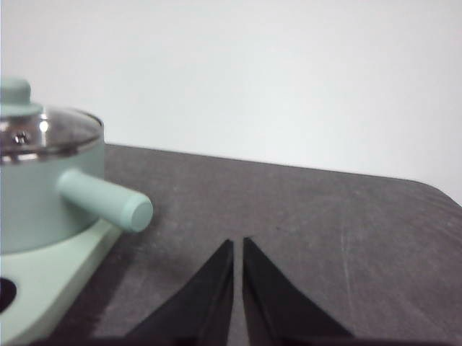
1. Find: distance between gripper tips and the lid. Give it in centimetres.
That's about 23.7 cm.
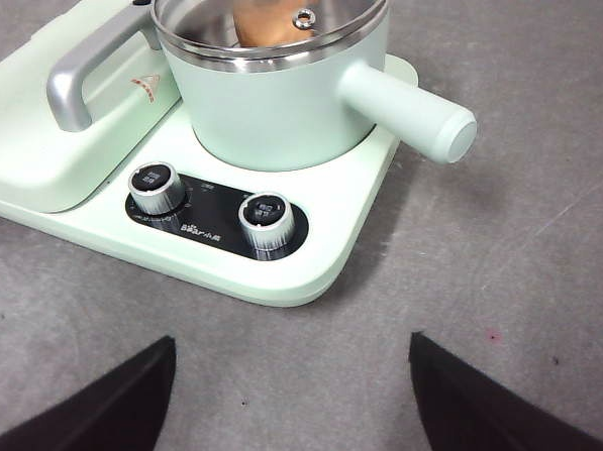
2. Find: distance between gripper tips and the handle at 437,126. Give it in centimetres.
That's about 16.7 cm.
